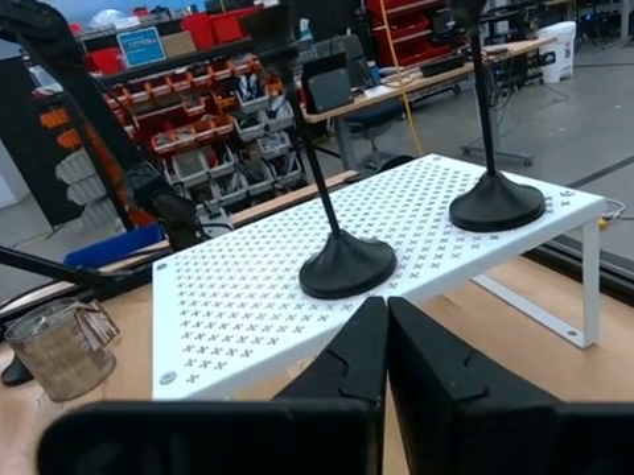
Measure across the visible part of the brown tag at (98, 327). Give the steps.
Real size ≈ 5.3 cm
Edge pixels: (83, 305), (109, 343)
Size in pixels = √((109 - 83)² + (343 - 305)²) = 46 px
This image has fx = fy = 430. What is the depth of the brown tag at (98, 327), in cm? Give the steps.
Depth = focal length · real size / size in pixels = 430 · 5.3 / 46 = 49.5 cm
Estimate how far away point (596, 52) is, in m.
5.393
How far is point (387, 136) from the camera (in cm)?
394.2
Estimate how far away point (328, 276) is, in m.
0.279
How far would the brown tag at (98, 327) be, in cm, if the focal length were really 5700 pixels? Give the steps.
Depth = focal length · real size / size in pixels = 5700 · 5.3 / 46 = 656.7 cm
